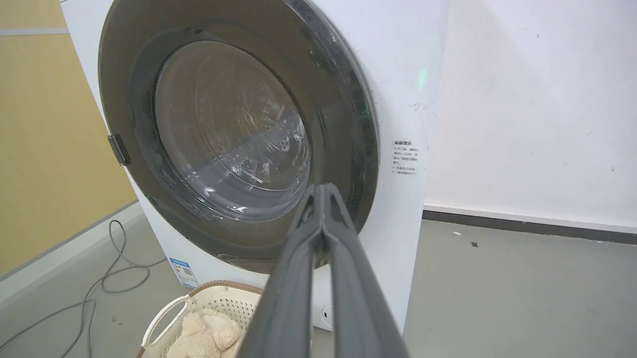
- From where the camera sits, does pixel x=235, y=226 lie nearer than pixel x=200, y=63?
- No.
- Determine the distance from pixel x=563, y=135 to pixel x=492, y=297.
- 19.1 in.
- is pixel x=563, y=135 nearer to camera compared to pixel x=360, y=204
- No.
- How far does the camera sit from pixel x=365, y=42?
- 10.4 in.
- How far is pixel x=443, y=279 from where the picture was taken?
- 26.8 in.
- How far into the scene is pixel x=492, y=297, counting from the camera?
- 24.4 in.
